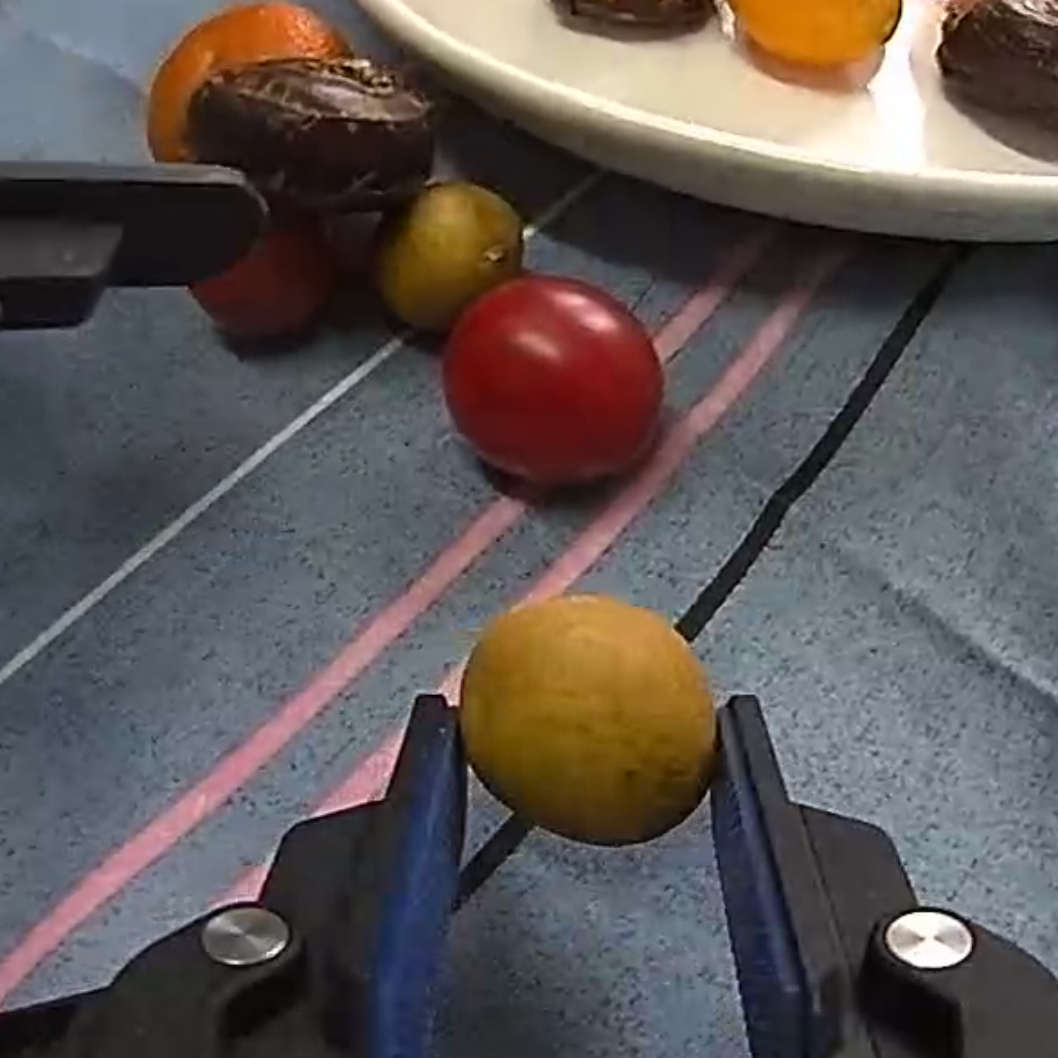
[INFO] which farther the red tomato at (547, 366) vs the dark brown fruit at (1048, 56): dark brown fruit
[INFO] direct distance the red tomato at (547, 366)–the dark brown fruit at (1048, 56) (cm): 12.2
[INFO] object width the red tomato at (547, 366) (cm): 3.2
